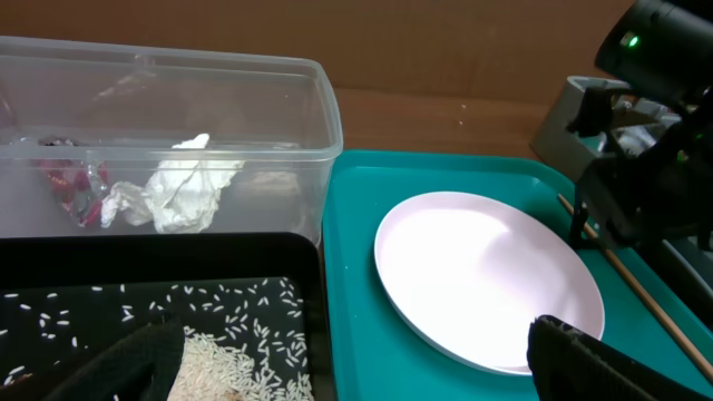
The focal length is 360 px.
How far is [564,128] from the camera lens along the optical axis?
0.47 meters

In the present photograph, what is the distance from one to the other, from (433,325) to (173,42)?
53.4 centimetres

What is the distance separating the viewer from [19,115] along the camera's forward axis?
0.35 meters

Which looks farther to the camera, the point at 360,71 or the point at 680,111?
the point at 360,71

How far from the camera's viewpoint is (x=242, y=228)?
284mm

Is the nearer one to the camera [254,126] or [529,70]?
[254,126]

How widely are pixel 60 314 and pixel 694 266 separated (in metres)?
0.50

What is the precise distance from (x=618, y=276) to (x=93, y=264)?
0.44 meters

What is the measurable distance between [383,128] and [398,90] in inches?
5.69

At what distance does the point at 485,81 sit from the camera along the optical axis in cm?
63.2

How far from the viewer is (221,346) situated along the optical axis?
0.774 ft

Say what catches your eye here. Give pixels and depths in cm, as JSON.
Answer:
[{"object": "black tray", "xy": [113, 292], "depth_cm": 25.5}]

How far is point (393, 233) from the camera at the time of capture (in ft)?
1.07

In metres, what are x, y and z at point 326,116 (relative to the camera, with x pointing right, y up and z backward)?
(-0.025, 0.070, -0.296)

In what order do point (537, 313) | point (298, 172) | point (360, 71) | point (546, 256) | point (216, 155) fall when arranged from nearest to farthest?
point (216, 155), point (298, 172), point (537, 313), point (546, 256), point (360, 71)

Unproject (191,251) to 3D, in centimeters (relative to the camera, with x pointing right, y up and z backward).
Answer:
(-11.9, -3.5, -25.7)

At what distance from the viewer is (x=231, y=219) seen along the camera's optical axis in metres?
0.28

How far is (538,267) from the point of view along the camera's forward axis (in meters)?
0.33
